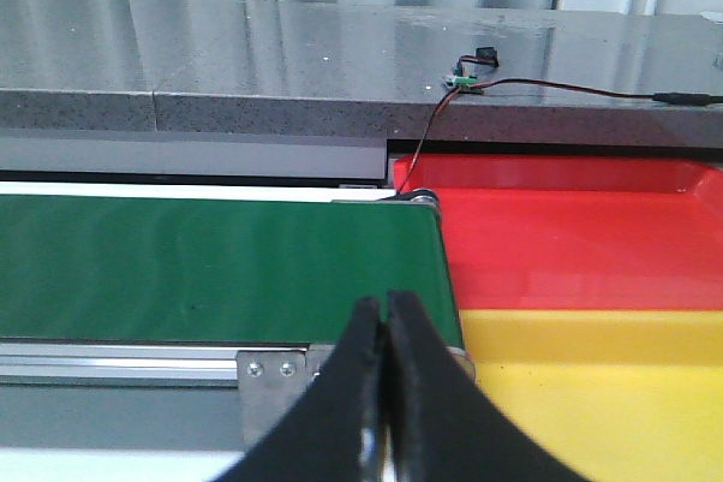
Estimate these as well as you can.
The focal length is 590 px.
**Question:** does the gripper need to shift left to line up with the red tray at <545, 232>
**Answer:** nope

**Question:** If you want to line up with the yellow tray at <644, 397>, is it a left or a right move?
**Answer:** right

**Question:** Could you estimate how far the red tray at <545, 232> is from the camera? Report lengths in metres.
**Answer:** 0.527

